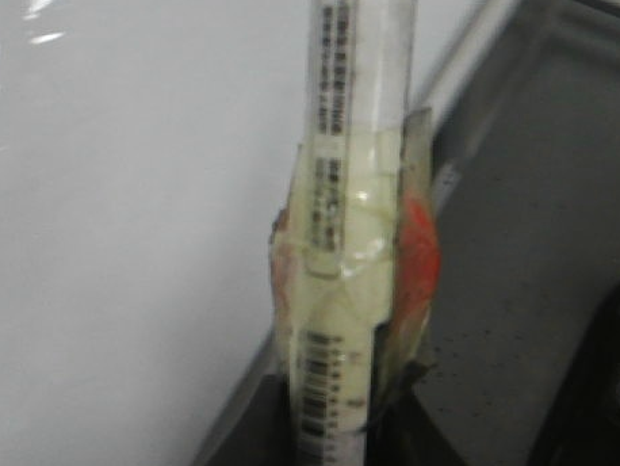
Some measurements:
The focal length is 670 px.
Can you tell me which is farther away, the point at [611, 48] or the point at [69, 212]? The point at [611, 48]
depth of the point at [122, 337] About 248 mm
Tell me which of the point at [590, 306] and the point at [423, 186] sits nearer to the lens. The point at [423, 186]
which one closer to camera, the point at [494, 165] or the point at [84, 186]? The point at [84, 186]
